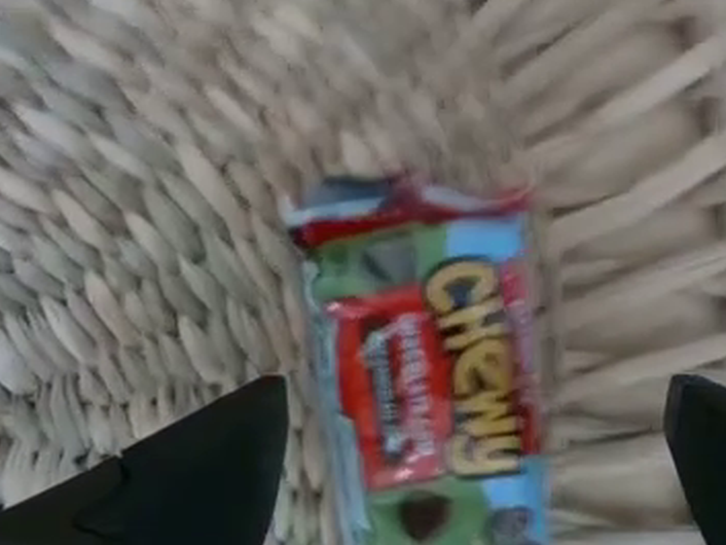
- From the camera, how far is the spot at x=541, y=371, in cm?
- Its depth is about 11.8 centimeters.
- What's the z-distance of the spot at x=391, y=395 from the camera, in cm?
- 9.8 centimeters from the camera.
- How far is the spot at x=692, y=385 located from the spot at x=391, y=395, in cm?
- About 4.5 centimeters, straight-line.
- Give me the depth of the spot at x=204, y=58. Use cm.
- Approximately 10.7 centimeters.
